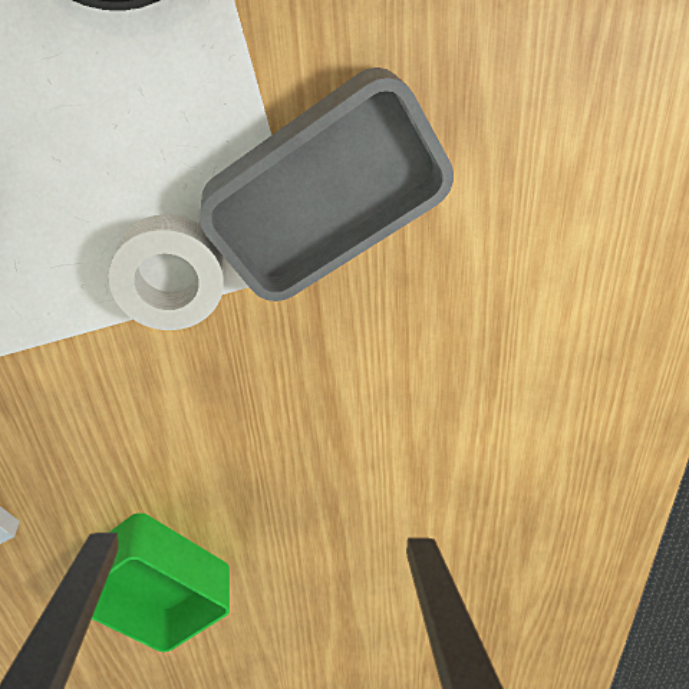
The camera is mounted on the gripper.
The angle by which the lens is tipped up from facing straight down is 35 deg.
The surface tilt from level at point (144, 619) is 90 deg.
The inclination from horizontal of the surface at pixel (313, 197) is 0 deg.
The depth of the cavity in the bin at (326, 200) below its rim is 1.7 centimetres.
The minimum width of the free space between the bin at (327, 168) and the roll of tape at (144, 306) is 0.4 centimetres.
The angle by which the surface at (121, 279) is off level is 0 deg.
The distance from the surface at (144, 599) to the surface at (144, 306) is 27.1 centimetres.
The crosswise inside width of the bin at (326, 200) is 5.6 centimetres.
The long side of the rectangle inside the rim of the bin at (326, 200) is 10.2 centimetres.
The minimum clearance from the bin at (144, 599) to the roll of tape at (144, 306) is 16.5 centimetres.
